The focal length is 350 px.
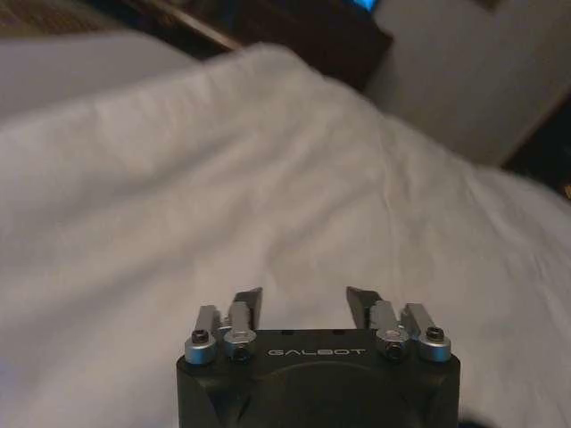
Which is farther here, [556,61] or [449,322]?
[556,61]

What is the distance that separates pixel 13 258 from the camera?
236 mm

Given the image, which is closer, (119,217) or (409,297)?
(119,217)

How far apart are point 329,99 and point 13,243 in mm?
987

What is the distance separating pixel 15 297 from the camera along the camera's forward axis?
22.2cm

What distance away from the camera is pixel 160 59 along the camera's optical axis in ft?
3.993

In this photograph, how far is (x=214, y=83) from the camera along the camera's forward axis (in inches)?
27.03

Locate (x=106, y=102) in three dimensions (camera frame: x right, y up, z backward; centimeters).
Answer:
(-22.6, 14.3, -43.5)

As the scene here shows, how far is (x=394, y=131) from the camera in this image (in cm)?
119.5

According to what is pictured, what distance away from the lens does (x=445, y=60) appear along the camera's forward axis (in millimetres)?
2981

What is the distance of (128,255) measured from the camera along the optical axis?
0.298 metres

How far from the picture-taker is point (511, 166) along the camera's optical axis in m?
3.189

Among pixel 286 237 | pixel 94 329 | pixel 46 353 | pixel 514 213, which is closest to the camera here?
pixel 46 353

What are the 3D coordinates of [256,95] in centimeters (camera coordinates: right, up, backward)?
(-7.3, 27.8, -80.2)

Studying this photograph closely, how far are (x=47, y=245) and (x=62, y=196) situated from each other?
5.2cm

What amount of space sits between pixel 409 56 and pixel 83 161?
323.0 cm

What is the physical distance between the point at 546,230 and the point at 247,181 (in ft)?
3.278
